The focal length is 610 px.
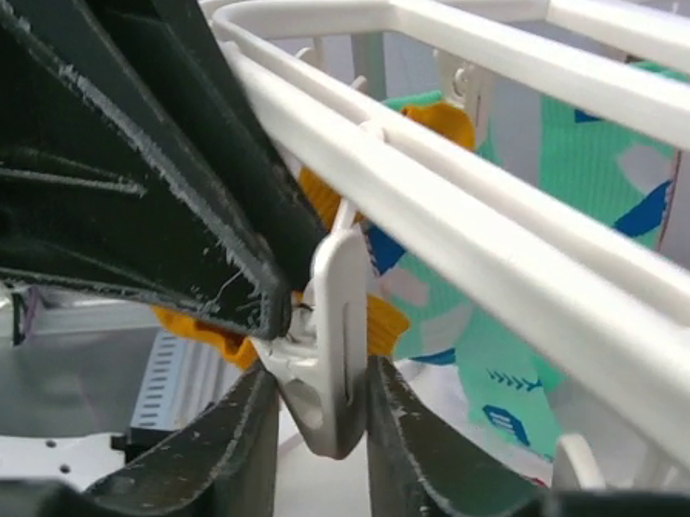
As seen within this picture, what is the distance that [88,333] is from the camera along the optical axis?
68.7cm

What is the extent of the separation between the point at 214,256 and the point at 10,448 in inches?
13.03

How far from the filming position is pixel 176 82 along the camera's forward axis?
12.1 cm

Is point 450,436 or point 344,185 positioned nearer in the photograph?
point 450,436

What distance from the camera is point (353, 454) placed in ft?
1.785

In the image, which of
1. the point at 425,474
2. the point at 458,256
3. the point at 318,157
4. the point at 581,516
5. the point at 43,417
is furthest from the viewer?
the point at 43,417

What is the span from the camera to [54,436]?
0.592 m

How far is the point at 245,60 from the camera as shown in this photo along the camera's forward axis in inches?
5.32

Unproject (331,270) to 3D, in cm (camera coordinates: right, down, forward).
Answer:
(-0.2, 0.2, 11.1)

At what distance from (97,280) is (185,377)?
0.526 m

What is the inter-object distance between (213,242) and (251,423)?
35mm

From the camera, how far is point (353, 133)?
115 mm

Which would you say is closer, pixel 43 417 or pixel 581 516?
pixel 581 516

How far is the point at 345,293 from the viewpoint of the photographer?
0.380 ft

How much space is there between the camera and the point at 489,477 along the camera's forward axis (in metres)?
0.076

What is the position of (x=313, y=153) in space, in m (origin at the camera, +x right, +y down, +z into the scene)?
(-0.006, -0.021, 0.120)

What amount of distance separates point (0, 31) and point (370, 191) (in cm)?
7.6

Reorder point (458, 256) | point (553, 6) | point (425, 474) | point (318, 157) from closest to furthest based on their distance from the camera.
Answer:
1. point (425, 474)
2. point (458, 256)
3. point (318, 157)
4. point (553, 6)

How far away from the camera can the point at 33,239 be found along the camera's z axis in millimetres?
132

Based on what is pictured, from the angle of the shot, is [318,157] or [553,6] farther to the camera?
[553,6]

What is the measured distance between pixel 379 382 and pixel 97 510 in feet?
0.281

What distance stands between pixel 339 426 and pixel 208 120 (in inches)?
2.65

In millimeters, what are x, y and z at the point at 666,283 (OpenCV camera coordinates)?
(46, 4, 86)
